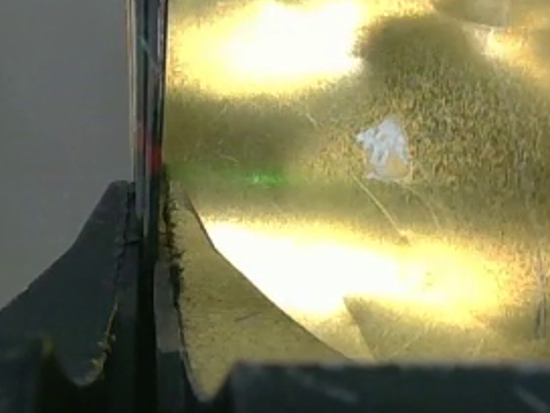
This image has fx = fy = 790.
What depth would a depth sensor at the camera report for the gold tin at pixel (457, 79)?
=> 0.184 m.
Has the point at (405, 132) got more than 0.3 m of space between it and the camera?
=> No.
Please tell me the depth of the point at (182, 347) as seen from the camera.
=> 0.078 m.
Which one is farther, camera-wise: the point at (112, 264) or the point at (437, 304)?
=> The point at (437, 304).
Range to the point at (221, 102)?
=> 0.172 m.
